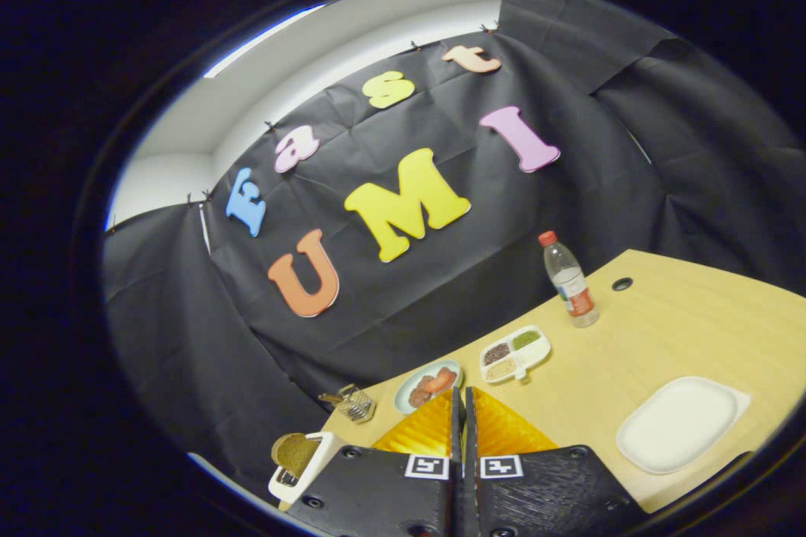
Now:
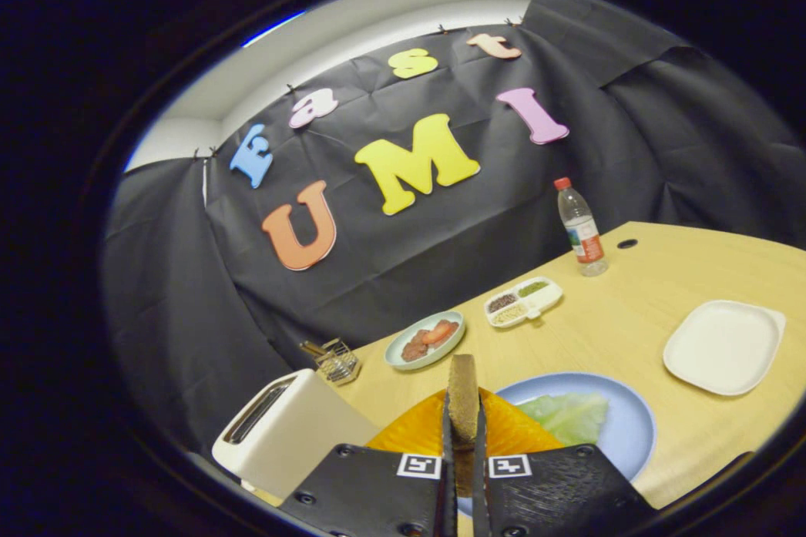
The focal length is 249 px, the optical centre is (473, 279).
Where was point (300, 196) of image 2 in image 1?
[298, 246]
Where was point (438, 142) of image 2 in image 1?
[424, 181]
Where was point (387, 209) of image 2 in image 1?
[384, 256]
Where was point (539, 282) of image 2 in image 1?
[532, 332]
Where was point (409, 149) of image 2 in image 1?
[397, 191]
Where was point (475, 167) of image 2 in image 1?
[465, 205]
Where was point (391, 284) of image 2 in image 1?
[397, 327]
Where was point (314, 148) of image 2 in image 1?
[303, 194]
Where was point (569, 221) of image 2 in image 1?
[555, 276]
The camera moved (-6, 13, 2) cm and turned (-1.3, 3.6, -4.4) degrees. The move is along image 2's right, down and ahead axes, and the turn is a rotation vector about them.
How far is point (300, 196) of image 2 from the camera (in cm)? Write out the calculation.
Same point in image 1: (298, 246)
Lens distortion: too large to triangulate
Estimated depth ≈ 69.5 cm
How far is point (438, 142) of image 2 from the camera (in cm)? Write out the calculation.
Same point in image 1: (424, 181)
Lens distortion: too large to triangulate
Estimated depth ≈ 71.6 cm
